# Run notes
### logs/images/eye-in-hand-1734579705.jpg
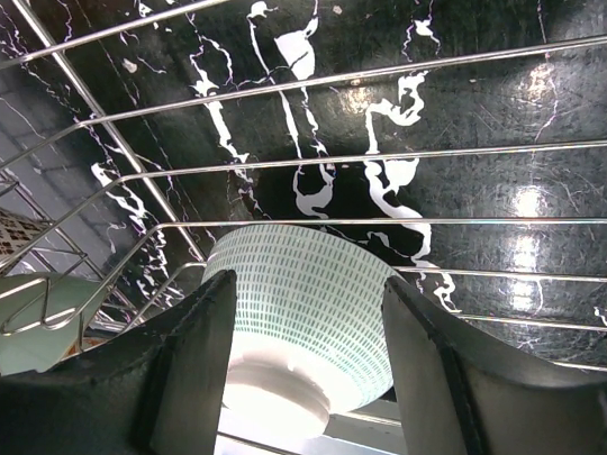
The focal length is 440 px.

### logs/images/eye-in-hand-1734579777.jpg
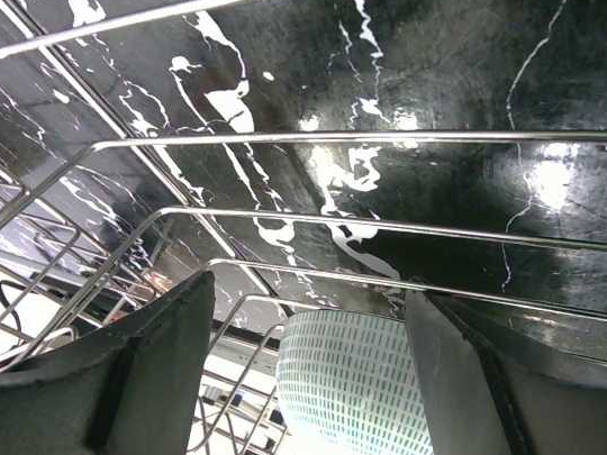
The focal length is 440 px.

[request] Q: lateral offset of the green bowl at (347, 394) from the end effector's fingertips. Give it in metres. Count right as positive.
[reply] 0.014
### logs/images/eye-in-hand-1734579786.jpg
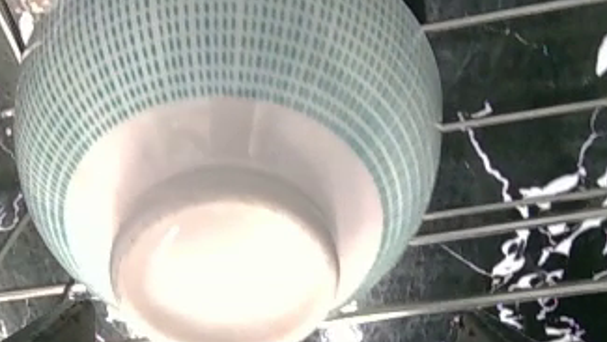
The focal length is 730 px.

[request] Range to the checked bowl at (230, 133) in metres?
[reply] 0.145
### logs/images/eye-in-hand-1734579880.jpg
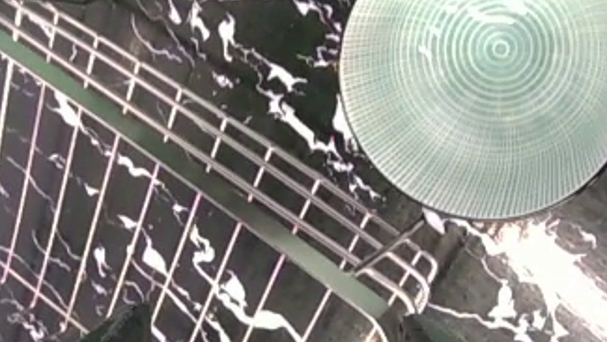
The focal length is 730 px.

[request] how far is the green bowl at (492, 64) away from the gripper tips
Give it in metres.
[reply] 0.170
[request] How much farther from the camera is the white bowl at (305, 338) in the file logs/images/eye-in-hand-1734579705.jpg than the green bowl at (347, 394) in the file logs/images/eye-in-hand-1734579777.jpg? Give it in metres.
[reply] 0.025
